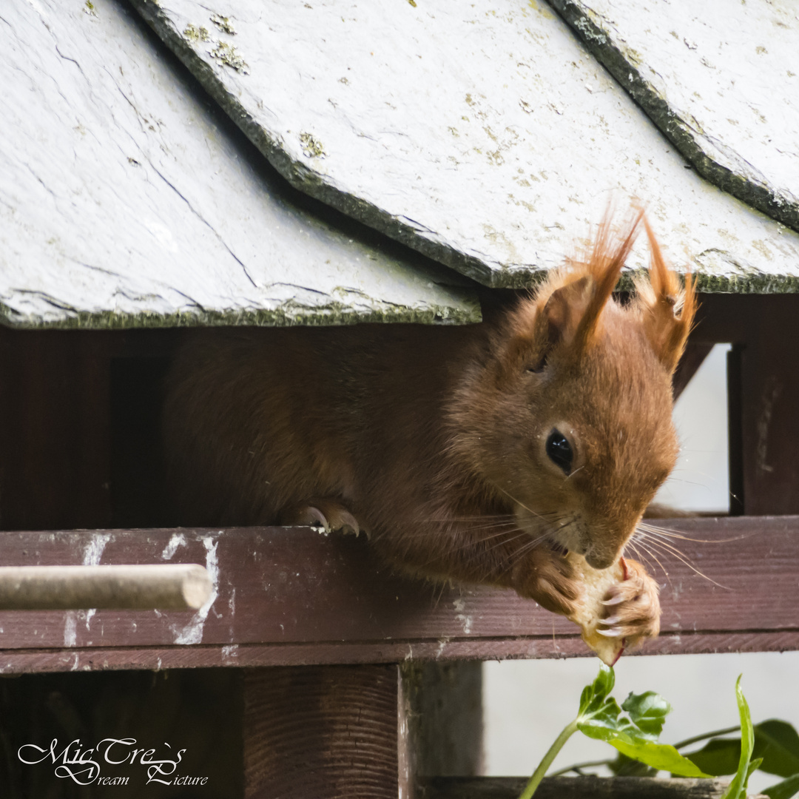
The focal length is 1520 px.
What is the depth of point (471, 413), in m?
0.327
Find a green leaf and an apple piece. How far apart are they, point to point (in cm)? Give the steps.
Green leaf: at (629, 732), depth: about 33.2 cm
Apple piece: at (595, 605), depth: about 32.6 cm
Offset in the image plane: about 3.0 cm
Depth offset = 33.2 - 32.6 = 0.6 cm
Straight-line distance = sqrt(offset in the image plane^2 + depth offset^2) = sqrt(3.0^2 + 0.6^2) = 3.1 cm
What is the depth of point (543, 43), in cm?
34.4
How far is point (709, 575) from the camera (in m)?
0.341
